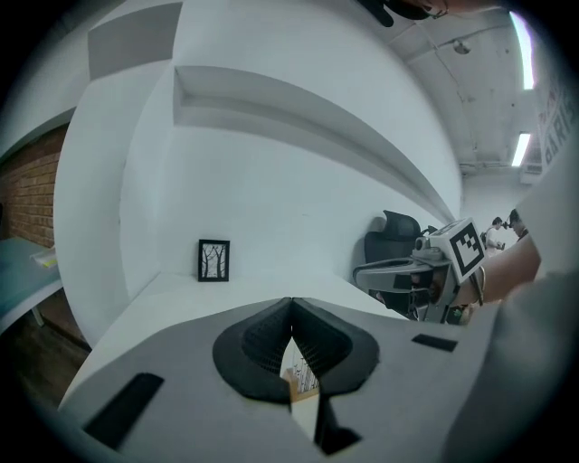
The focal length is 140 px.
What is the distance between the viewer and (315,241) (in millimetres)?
629

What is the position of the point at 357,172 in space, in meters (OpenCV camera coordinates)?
(0.373, -0.322, 0.677)

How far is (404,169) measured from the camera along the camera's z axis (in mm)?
764

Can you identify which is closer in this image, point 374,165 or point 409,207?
point 374,165

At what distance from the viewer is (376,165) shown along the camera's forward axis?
73.3cm

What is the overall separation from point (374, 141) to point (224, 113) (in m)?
0.72

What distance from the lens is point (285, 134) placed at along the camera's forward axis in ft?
1.66

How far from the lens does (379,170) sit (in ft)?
2.46

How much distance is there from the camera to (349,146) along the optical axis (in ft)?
2.08

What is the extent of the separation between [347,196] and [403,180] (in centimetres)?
68.9

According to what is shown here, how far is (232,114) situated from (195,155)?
0.22m

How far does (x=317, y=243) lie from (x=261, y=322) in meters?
0.58

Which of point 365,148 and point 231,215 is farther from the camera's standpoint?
point 365,148

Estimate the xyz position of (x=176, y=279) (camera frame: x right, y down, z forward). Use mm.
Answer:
(-401, 176, 385)

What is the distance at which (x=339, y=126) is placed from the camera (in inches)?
20.69

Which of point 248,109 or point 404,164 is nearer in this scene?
point 248,109

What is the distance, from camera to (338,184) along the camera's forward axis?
0.64 meters

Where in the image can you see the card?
(307, 374)
